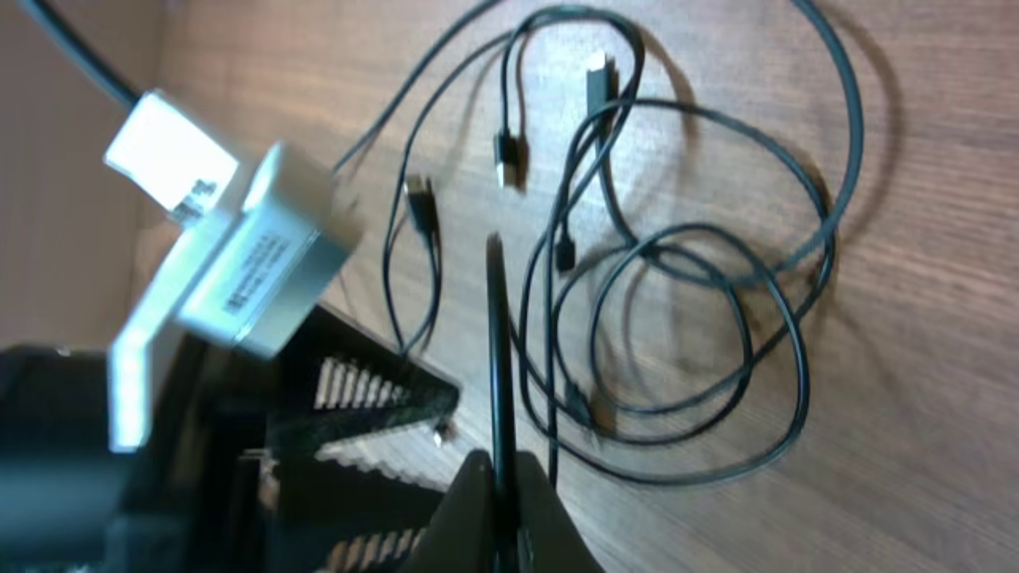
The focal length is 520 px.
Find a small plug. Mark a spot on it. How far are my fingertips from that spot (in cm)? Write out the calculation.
Where the fingertips would meet: at (503, 474), depth ≈ 9.5 cm
Small plug: at (507, 144), depth ≈ 28.8 cm
Ahead = object depth - fingertip depth = 28.8 - 9.5 = 19.3 cm
Right of the fingertips ≈ 0.2 cm
Down from the fingertips ≈ -11.4 cm
Total distance = sqrt(ahead^2 + right^2 + down^2) = sqrt(19.3^2 + 0.2^2 + (-11.4)^2) = 22.4 cm
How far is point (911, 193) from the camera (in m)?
0.177
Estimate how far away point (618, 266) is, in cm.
24.6
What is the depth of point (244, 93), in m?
0.523
